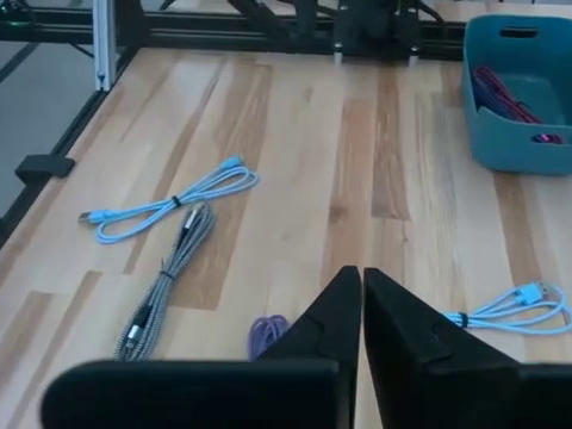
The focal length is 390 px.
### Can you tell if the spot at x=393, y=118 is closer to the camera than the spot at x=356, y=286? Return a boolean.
false

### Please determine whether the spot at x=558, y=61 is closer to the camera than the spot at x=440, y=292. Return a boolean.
false

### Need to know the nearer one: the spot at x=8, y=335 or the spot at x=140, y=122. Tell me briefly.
The spot at x=8, y=335, I think.

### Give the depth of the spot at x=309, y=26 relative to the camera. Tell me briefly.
That's 56.0 centimetres.

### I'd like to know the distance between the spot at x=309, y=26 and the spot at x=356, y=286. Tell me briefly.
roughly 55.2 centimetres

